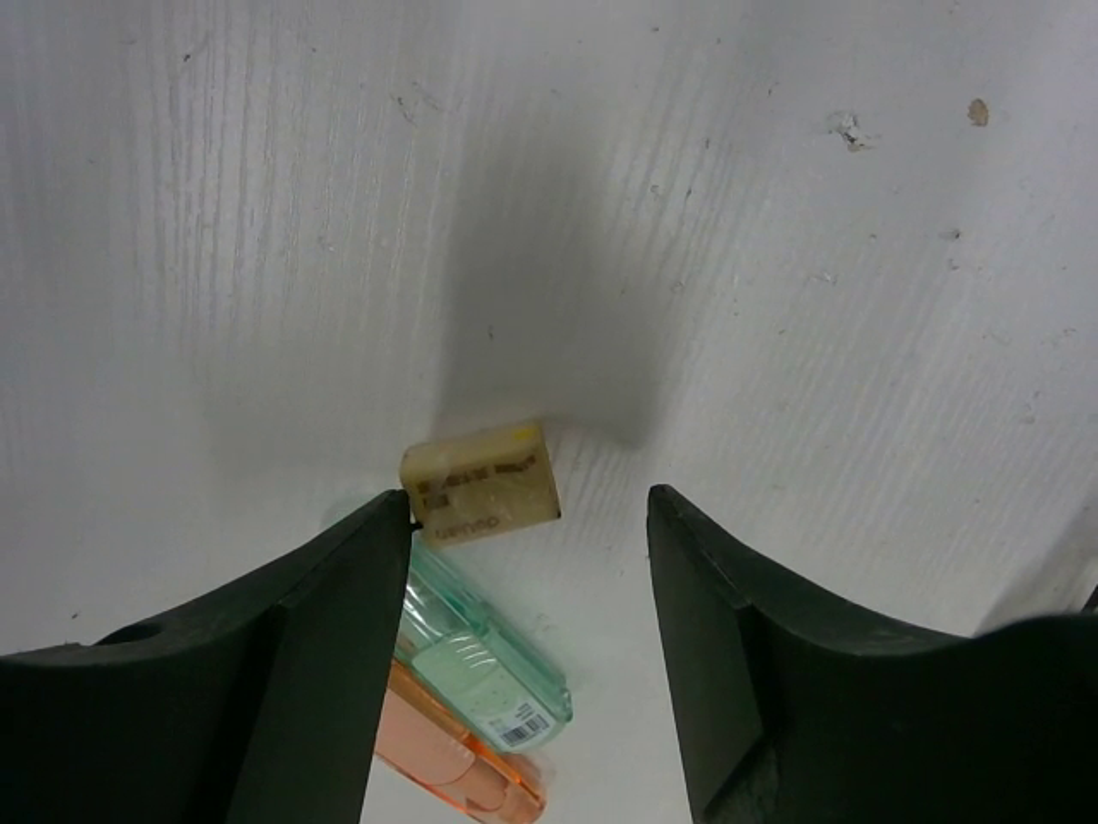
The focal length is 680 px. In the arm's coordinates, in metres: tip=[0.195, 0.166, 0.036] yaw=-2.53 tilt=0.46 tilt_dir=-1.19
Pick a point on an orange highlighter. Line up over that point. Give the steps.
Orange highlighter: at (452, 756)
Going straight down, the gripper lands at: (527, 496)
Gap right in the image: about -0.024 m
Gap up in the image: about -0.083 m
Image right, in the arm's axes = (cos(yaw), sin(yaw)) = (cos(-2.53), sin(-2.53)) = (-0.819, -0.574)
Image up, in the arm's axes = (-sin(yaw), cos(yaw)) = (0.574, -0.819)
Move = gap right * image right + gap up * image up = -0.024 * (-0.819, -0.574) + (-0.083) * (0.574, -0.819) = (-0.028, 0.082) m
New position = tip + move = (0.195, 0.166) + (-0.028, 0.082) = (0.167, 0.248) m
Length of the move = sqrt((-0.028)^2 + 0.082^2) = 0.087 m
Already lined up (within 0.02 m)? 0.087 >= 0.02, so no
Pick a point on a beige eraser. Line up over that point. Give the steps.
Beige eraser: at (482, 481)
Going straight down, the gripper lands at: (527, 496)
Gap right in the image: about -0.010 m
Gap up in the image: about 0.005 m
Image right, in the arm's axes = (cos(yaw), sin(yaw)) = (cos(-2.53), sin(-2.53)) = (-0.819, -0.574)
Image up, in the arm's axes = (-sin(yaw), cos(yaw)) = (0.574, -0.819)
Move = gap right * image right + gap up * image up = -0.010 * (-0.819, -0.574) + 0.005 * (0.574, -0.819) = (0.011, 0.002) m
New position = tip + move = (0.195, 0.166) + (0.011, 0.002) = (0.206, 0.168) m
Length of the move = sqrt(0.011^2 + 0.002^2) = 0.011 m
Already lined up (within 0.02 m)? 0.011 < 0.02, so yes
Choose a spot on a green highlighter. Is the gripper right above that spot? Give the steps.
Green highlighter: at (486, 660)
Going straight down, the gripper lands at: (527, 496)
Gap right in the image: about -0.012 m
Gap up in the image: about -0.049 m
Image right, in the arm's axes = (cos(yaw), sin(yaw)) = (cos(-2.53), sin(-2.53)) = (-0.819, -0.574)
Image up, in the arm's axes = (-sin(yaw), cos(yaw)) = (0.574, -0.819)
Move = gap right * image right + gap up * image up = -0.012 * (-0.819, -0.574) + (-0.049) * (0.574, -0.819) = (-0.018, 0.047) m
New position = tip + move = (0.195, 0.166) + (-0.018, 0.047) = (0.177, 0.213) m
Length of the move = sqrt((-0.018)^2 + 0.047^2) = 0.050 m
Lined up (within 0.02 m)? 0.050 >= 0.02, so no
